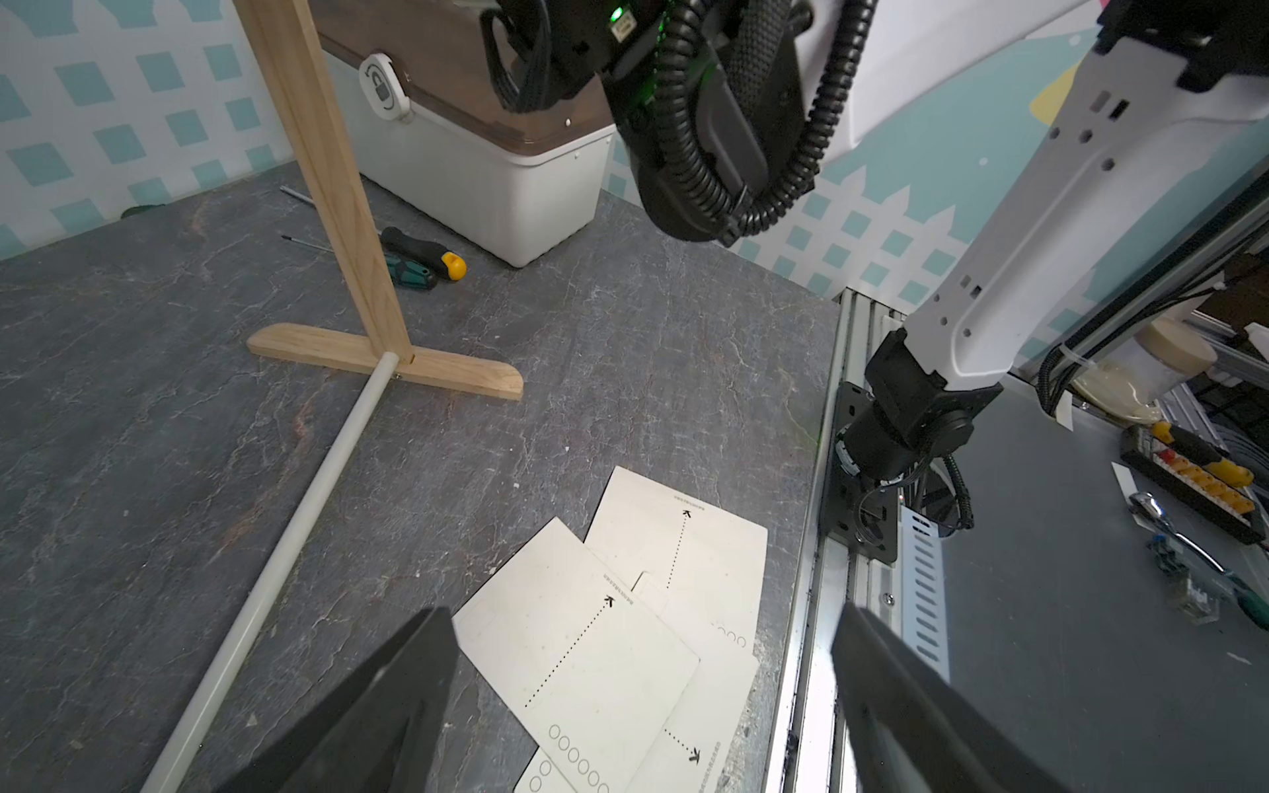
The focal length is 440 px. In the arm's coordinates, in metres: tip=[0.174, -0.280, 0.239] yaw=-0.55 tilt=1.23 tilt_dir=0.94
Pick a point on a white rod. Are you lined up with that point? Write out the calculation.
White rod: pixel (286, 557)
Where the gripper would land if lowered straight down: (551, 757)
Offset right in the picture ≈ -0.174 m
Offset up in the picture ≈ 0.085 m
Picture right, in the arm's axes = (cos(yaw), sin(yaw)) = (cos(-0.55), sin(-0.55)) = (0.853, -0.523)
Picture up, in the arm's axes = (-sin(yaw), cos(yaw)) = (0.523, 0.853)
Move = offset right × picture right + offset up × picture up = -0.174 × (0.853, -0.523) + 0.085 × (0.523, 0.853) = (-0.104, 0.164) m
Goal = tip + move = (0.174, -0.280) + (-0.104, 0.164) = (0.070, -0.116) m
Length of the move = √((-0.104)² + 0.164²) = 0.194 m
Lined up (within 0.02 m)? 0.194 ≥ 0.02, so no
